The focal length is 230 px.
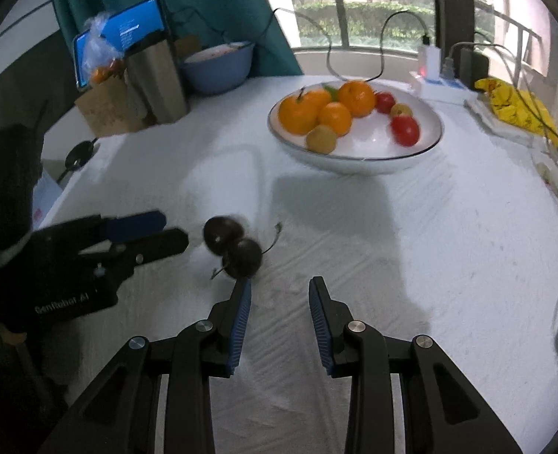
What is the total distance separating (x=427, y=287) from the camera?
4.52 inches

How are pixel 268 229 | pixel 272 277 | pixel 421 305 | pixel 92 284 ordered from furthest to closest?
pixel 268 229 > pixel 272 277 > pixel 421 305 > pixel 92 284

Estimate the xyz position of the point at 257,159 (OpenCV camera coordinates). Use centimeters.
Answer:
(-2.1, -6.6, 21.9)

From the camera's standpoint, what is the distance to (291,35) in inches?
55.97

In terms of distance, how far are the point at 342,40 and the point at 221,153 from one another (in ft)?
5.962

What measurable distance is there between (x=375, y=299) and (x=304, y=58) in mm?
1954

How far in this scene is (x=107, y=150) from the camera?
1.165 feet

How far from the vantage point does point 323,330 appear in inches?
3.30

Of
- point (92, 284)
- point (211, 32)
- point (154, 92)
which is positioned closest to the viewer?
point (92, 284)

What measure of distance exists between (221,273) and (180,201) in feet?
0.314

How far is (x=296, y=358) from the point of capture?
0.110m

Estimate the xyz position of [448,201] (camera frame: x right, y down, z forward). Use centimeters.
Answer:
(13.5, -2.0, 14.5)

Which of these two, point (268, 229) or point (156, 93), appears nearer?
point (268, 229)

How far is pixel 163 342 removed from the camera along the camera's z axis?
72 mm

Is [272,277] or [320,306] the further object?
[272,277]

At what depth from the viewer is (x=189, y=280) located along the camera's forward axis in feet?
0.501

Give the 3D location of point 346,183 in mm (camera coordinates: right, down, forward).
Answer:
(55, -35, 178)

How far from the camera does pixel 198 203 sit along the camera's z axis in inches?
7.83

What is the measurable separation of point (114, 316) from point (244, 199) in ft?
0.501

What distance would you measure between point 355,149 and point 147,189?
0.752 feet

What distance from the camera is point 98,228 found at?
5.61 inches

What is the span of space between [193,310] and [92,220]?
11.5cm

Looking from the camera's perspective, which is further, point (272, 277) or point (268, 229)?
point (268, 229)
